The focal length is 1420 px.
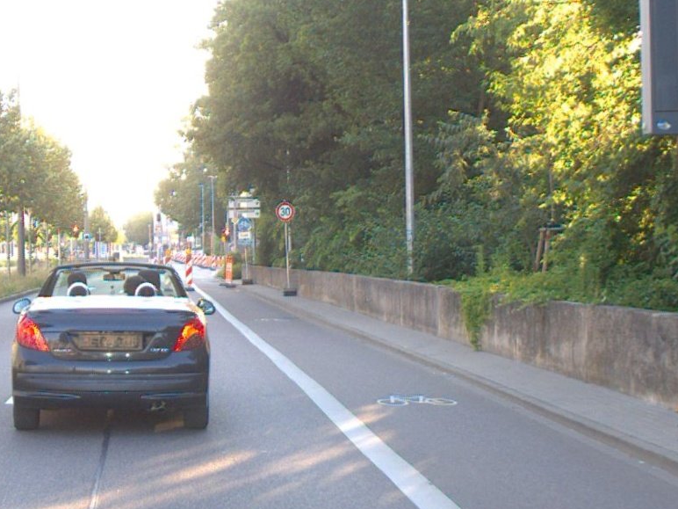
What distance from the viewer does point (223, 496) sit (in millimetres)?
8852

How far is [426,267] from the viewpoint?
2916 cm

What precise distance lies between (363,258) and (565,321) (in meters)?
17.5

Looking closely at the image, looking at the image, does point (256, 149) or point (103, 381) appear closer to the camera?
point (103, 381)

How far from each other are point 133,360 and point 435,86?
19730 mm

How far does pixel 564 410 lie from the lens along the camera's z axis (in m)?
13.0

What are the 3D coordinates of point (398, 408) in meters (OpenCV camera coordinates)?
(0.57, 1.41, 13.83)

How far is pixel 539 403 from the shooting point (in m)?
13.7

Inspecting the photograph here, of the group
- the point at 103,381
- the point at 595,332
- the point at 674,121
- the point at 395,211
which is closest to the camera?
the point at 103,381

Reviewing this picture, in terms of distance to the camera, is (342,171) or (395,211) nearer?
(395,211)

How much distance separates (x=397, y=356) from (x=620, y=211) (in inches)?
173

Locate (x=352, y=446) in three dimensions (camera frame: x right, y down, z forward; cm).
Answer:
(10, 141, 1101)

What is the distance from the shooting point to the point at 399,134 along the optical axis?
32116mm

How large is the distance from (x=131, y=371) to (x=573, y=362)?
632 centimetres

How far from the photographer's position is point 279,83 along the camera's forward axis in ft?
145

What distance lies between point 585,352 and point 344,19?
53.6ft

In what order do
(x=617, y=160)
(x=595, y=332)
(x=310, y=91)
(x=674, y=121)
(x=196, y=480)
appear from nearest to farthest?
(x=196, y=480), (x=674, y=121), (x=595, y=332), (x=617, y=160), (x=310, y=91)

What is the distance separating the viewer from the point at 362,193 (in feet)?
128

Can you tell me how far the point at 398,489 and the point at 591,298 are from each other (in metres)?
9.20

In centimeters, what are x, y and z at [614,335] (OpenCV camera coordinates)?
(276, 78, 1454)

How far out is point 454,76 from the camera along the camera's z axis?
3036 cm

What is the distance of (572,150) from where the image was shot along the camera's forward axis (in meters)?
20.6

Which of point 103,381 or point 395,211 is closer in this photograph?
point 103,381
